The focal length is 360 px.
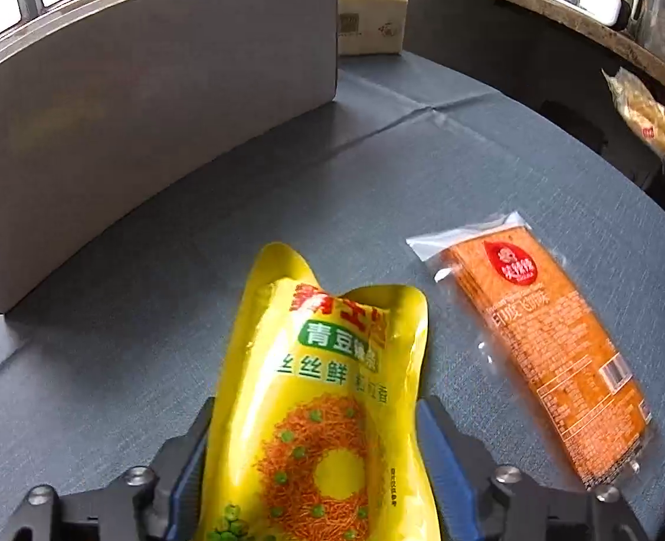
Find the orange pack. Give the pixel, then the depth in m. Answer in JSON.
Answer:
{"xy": [555, 348], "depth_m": 0.125}

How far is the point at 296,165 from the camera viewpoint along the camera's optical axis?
0.710ft

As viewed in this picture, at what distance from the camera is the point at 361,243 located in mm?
177

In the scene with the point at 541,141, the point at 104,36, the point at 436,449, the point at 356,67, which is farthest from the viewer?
the point at 356,67

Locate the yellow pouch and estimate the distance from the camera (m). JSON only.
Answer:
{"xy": [319, 449], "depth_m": 0.090}

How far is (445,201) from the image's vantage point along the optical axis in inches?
7.88

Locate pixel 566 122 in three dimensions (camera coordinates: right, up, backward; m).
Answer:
(0.783, 0.521, -0.966)

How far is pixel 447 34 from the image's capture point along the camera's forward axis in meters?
0.63

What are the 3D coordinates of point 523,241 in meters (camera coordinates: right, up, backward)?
(0.096, 0.016, -0.165)

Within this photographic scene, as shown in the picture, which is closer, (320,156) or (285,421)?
(285,421)

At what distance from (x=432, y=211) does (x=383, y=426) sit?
12.5 centimetres

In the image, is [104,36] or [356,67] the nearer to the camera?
[104,36]

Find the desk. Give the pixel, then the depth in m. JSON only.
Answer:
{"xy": [448, 166], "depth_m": 0.223}

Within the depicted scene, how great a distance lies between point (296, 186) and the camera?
20.3cm

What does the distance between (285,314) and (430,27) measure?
728 mm

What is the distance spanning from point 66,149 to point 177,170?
0.247 feet

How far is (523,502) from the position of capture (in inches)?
2.30

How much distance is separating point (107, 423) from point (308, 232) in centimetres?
12.9

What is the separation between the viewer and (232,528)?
2.81 inches

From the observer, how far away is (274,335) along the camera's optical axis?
0.11 meters
